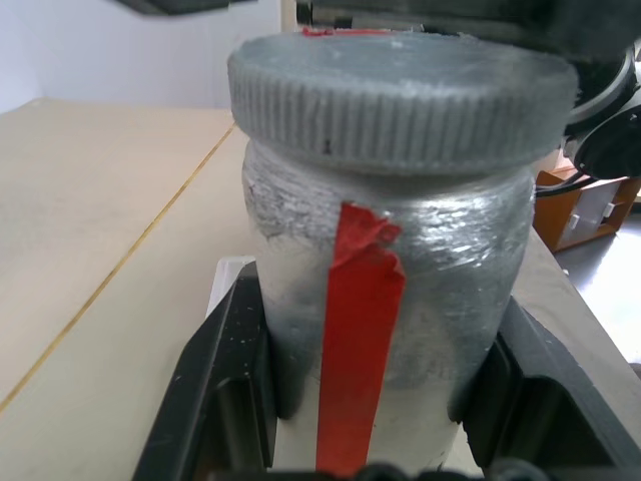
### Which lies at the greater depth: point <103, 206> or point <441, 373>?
point <103, 206>

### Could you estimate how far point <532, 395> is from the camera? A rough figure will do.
6 cm

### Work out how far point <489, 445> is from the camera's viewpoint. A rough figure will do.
7 cm

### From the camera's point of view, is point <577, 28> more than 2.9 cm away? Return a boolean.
true

